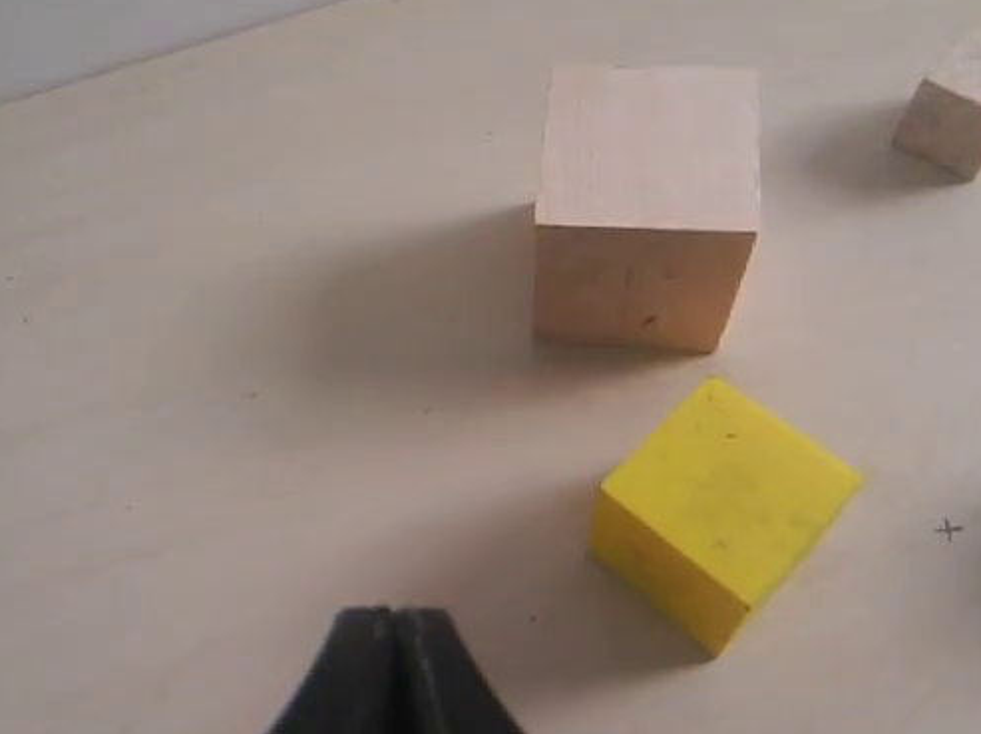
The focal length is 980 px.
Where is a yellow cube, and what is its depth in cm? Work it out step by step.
Location: (729, 506)
Edge pixels: (643, 444), (793, 571)
Size in the image = sqrt((793 - 643)^2 + (571 - 444)^2) = 197 px
True size ≈ 5.8 cm
Distance = focal length * true size / size in the image = 980 * 5.8 / 197 = 28.9 cm
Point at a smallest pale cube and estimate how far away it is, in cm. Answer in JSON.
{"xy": [968, 106], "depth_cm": 41.8}
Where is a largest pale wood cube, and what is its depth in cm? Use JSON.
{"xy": [649, 205], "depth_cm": 35.2}
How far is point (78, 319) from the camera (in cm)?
46.1
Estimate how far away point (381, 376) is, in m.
0.427
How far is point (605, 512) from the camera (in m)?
0.327
